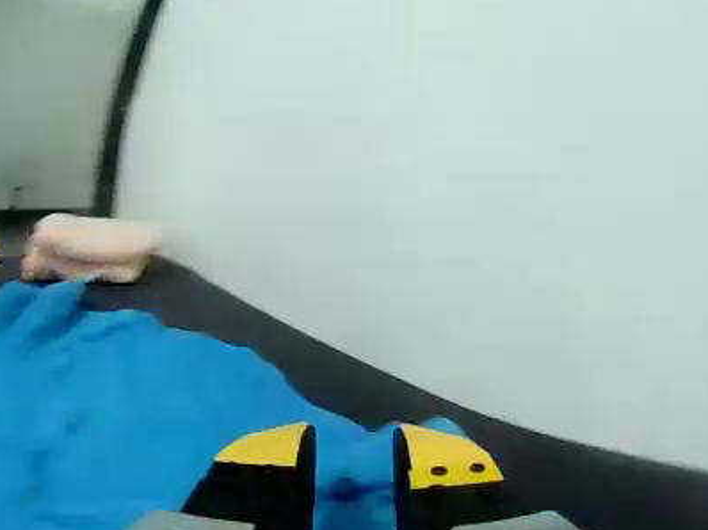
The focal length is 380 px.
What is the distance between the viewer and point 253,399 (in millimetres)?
253

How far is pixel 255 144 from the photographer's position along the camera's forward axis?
428mm

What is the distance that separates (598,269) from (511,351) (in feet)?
0.32

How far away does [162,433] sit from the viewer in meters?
0.20

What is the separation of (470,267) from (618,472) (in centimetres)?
21.6

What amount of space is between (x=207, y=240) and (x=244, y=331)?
0.591ft

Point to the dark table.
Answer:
(646,513)

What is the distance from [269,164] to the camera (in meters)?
0.41

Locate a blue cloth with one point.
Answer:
(6, 415)

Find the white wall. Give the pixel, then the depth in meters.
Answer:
[538, 130], 0.252 meters

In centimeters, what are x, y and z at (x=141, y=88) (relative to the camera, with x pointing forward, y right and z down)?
(62.1, -44.3, -36.2)

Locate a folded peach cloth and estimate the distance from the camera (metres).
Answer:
(86, 246), 0.363 metres

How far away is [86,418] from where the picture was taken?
17.8 cm

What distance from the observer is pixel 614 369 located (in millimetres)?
230

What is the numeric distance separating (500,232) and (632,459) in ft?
0.76

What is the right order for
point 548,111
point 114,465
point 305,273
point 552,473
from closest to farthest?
point 114,465
point 552,473
point 548,111
point 305,273

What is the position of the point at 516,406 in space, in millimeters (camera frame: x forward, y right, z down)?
(280, 137, 121)

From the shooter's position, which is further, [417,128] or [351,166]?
[351,166]

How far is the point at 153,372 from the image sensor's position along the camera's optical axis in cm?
24.5

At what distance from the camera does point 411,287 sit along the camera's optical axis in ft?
1.07

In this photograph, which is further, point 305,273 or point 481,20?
point 305,273

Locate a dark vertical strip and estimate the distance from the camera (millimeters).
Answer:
(148,24), 602 millimeters
